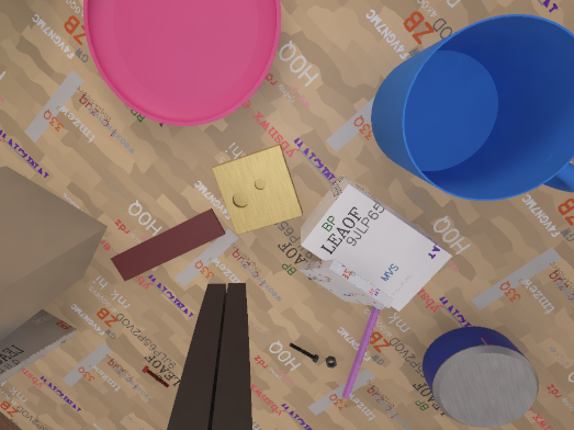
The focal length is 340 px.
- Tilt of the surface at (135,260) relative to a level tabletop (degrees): 0 deg
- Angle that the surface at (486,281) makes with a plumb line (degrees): 90 deg
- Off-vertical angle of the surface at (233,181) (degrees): 90 deg
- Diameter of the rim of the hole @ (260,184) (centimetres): 1.0 centimeters
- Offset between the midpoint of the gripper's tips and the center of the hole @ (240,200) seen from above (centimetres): 2.3 centimeters
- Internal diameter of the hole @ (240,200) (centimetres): 1.5 centimeters
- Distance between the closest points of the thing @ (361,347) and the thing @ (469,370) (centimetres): 5.2 centimeters
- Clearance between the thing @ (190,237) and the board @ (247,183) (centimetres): 1.2 centimeters
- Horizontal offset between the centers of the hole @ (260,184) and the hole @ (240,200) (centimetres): 2.3 centimeters
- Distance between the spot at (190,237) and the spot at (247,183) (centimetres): 7.9 centimeters
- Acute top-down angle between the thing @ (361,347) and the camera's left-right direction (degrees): 77 deg
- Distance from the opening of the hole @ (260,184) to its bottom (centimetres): 0.5 centimeters
